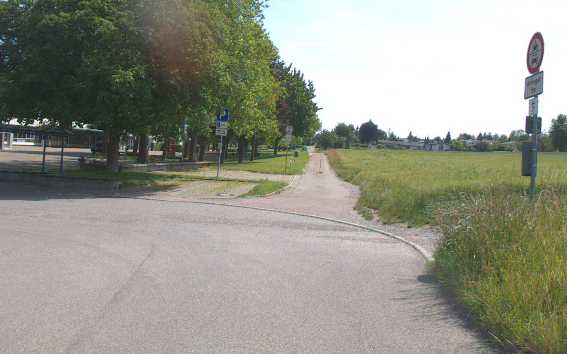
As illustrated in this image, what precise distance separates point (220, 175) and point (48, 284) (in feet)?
89.8

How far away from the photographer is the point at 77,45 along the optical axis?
2509cm

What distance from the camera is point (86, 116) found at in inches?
954

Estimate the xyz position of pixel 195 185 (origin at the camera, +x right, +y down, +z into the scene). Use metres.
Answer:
(-3.99, 0.35, 27.49)

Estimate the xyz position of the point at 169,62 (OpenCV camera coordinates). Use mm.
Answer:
(-4751, -4563, 25038)

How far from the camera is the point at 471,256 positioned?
703 centimetres

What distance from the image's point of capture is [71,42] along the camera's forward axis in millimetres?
23519

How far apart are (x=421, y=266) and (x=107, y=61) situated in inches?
707

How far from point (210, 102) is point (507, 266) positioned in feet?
67.9

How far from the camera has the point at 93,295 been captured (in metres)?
6.85

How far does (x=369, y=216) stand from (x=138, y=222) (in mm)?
6045

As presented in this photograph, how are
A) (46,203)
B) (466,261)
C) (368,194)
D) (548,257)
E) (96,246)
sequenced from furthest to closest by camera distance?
1. (368,194)
2. (46,203)
3. (96,246)
4. (466,261)
5. (548,257)

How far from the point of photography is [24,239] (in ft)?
37.3

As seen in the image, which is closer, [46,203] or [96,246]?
[96,246]

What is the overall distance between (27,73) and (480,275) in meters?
21.8

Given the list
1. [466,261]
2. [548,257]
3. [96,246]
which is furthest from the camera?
[96,246]

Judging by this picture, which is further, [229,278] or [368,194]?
[368,194]

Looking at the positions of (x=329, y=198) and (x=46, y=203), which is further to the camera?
(x=329, y=198)

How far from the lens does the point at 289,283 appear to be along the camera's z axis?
7626mm

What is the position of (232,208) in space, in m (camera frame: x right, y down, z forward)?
(-1.61, 0.95, 19.01)

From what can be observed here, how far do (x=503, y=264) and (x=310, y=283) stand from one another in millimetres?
2465

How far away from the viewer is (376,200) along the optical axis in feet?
65.1

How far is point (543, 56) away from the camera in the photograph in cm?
898
